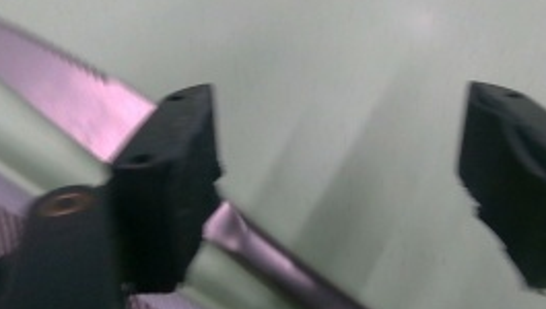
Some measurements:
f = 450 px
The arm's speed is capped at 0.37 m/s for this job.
Between point (75, 221) and point (396, 77), what's closest to the camera?
Answer: point (75, 221)
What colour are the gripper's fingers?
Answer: Black
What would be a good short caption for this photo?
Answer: Gripper over a pale green surface with a shiny strip
depth of the spot located at (48, 77)
Answer: 5.3 in
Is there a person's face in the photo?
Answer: No, there is no face in the photo.
Say the depth of point (273, 62).
Answer: 5.3 in
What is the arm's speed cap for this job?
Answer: The arm's speed is capped at 0.37 m/s.
